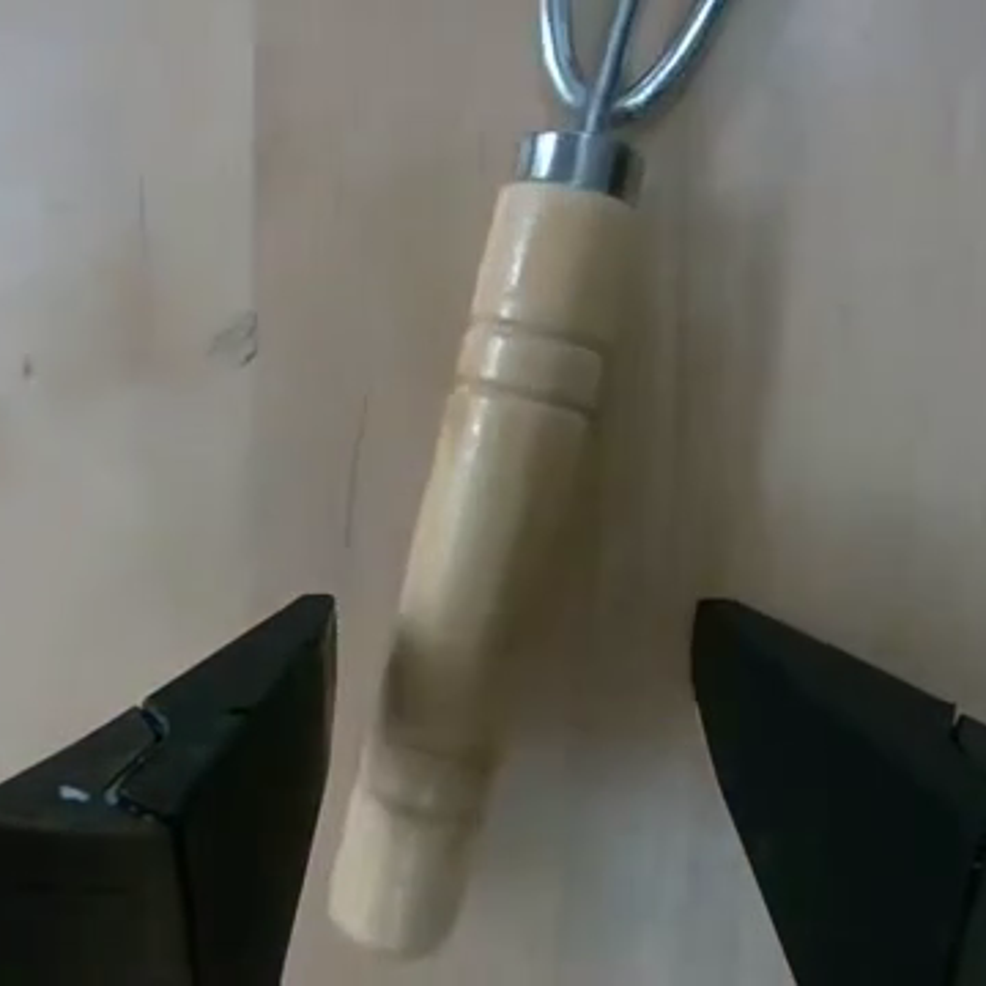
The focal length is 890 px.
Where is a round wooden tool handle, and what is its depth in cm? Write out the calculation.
Pixel: (546, 313)
Edges: (412, 553), (529, 582)
Span in pixels = sqrt((529 - 412)^2 + (582 - 553)^2) = 121 px
Physical span: about 1.4 cm
Distance from the camera = focal length * physical span / span in pixels = 890 * 1.4 / 121 = 10.3 cm
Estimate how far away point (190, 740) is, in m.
0.070
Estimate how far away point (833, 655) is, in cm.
8.6
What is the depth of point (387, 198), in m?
0.116
